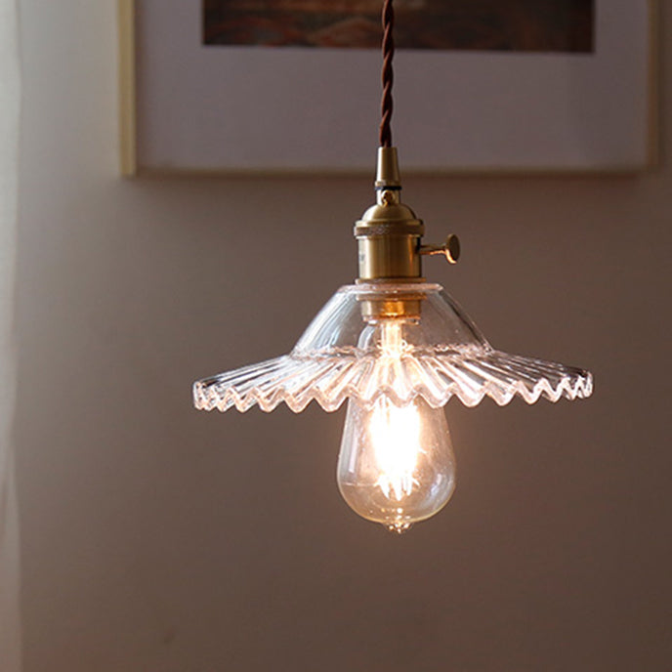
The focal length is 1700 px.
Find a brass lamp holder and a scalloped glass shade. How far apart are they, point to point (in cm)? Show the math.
Brass lamp holder: at (394, 231), depth ≈ 93.7 cm
Scalloped glass shade: at (390, 359), depth ≈ 90.0 cm
Difference across the image ≈ 6.9 cm
Depth difference = 93.7 - 90.0 = 3.7 cm
Total distance = √(difference across the image² + depth difference²) = √(6.9² + 3.7²) = 7.8 cm
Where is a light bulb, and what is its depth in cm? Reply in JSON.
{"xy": [396, 450], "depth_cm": 95.0}
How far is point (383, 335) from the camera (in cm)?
91.9
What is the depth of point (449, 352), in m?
0.906
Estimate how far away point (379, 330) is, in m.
0.920
